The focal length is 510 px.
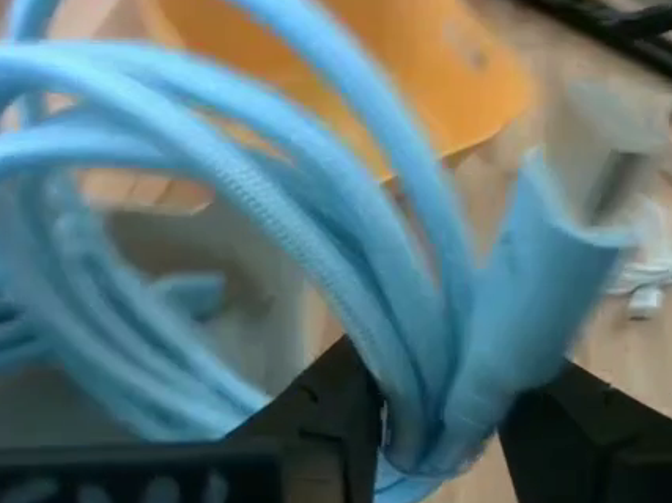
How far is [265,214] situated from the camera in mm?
79

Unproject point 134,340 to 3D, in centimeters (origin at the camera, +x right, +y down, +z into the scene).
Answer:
(-5.9, 2.6, 15.8)

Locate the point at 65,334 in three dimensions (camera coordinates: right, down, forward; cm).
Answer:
(-7.4, 2.3, 15.0)

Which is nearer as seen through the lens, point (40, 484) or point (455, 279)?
point (40, 484)

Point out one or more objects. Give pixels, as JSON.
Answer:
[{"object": "ring", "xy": [432, 400]}, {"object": "light blue HDMI coil", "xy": [189, 189]}]

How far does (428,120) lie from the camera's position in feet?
1.285

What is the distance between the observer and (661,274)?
0.357 m

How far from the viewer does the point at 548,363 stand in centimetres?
7.1

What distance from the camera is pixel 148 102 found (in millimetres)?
83

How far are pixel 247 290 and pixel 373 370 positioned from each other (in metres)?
0.185

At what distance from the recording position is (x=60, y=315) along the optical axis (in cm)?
14.9

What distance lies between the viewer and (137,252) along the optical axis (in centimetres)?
24.2

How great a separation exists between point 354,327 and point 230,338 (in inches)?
7.20

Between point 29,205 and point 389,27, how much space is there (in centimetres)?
32.0

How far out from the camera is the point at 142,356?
6.18 inches

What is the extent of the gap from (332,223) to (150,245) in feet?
0.593

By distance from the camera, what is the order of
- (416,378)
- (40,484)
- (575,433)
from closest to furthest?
(40,484) → (575,433) → (416,378)

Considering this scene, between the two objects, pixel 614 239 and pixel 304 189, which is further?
pixel 304 189
